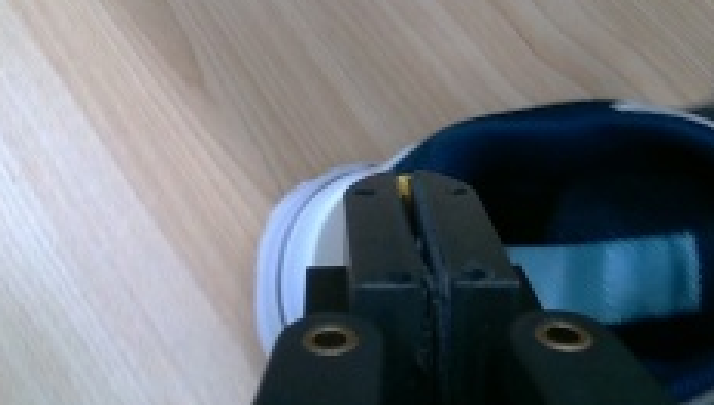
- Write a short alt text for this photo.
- Black gripper over a shoe on a wood-grain surface
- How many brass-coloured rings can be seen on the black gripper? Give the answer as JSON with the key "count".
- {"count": 2}
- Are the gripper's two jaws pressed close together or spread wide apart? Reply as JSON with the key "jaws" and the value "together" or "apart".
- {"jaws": "together"}
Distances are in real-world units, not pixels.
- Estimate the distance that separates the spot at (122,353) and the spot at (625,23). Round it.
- about 21cm
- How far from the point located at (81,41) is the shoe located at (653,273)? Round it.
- about 20cm
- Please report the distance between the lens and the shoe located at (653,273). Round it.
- about 16cm
